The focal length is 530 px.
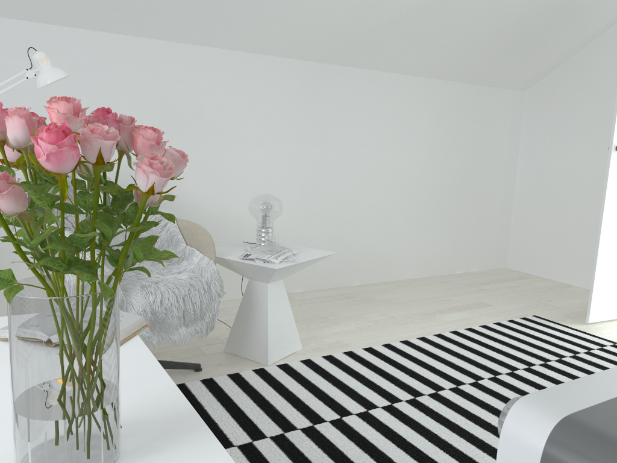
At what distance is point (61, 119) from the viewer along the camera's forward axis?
78 centimetres

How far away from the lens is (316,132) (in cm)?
376

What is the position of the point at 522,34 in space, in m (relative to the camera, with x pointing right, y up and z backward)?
(1.57, 1.45, -3.94)

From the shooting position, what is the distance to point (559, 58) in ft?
14.4

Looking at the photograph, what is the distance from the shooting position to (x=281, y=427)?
2.02 meters

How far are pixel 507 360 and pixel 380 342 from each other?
0.67 metres

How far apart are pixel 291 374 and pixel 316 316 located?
88 cm

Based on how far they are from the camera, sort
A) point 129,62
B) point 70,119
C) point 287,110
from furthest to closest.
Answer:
point 287,110 > point 129,62 > point 70,119

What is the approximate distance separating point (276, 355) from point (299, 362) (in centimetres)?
12

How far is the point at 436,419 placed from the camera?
83.7 inches

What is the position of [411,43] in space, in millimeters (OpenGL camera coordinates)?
(720, 1312, -3723)

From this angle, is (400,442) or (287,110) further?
(287,110)

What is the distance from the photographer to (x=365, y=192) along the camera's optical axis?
4.07 metres

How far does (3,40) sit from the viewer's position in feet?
8.94

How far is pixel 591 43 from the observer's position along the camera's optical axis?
4.27 metres

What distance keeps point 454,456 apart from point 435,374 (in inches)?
27.7

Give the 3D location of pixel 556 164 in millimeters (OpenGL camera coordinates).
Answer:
(2125, 576, -4580)

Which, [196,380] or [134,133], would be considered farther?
[196,380]

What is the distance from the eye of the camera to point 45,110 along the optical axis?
113 inches

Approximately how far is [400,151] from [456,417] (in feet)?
8.04

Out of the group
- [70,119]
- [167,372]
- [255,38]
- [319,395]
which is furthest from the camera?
[255,38]

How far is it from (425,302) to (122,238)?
2168mm
